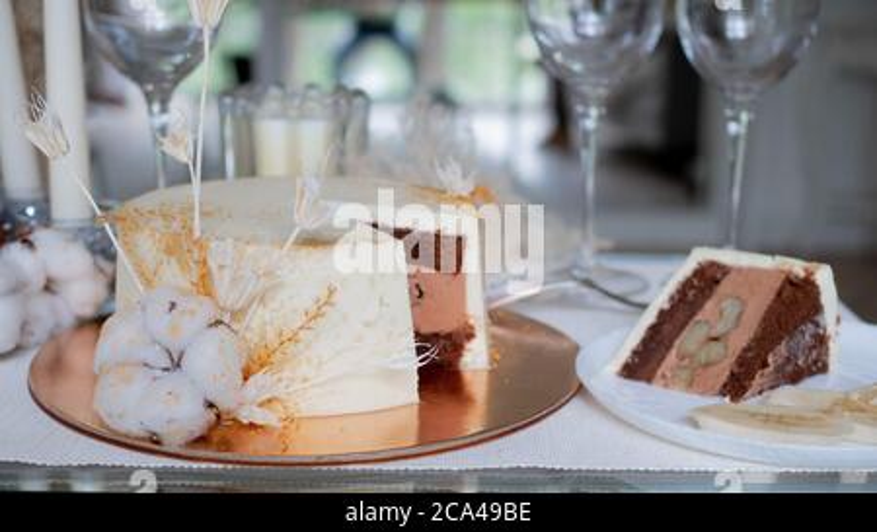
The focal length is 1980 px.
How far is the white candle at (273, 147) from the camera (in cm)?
121.6
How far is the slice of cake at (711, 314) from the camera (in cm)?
102.4
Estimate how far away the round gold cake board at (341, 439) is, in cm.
96.6
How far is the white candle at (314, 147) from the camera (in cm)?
121.3
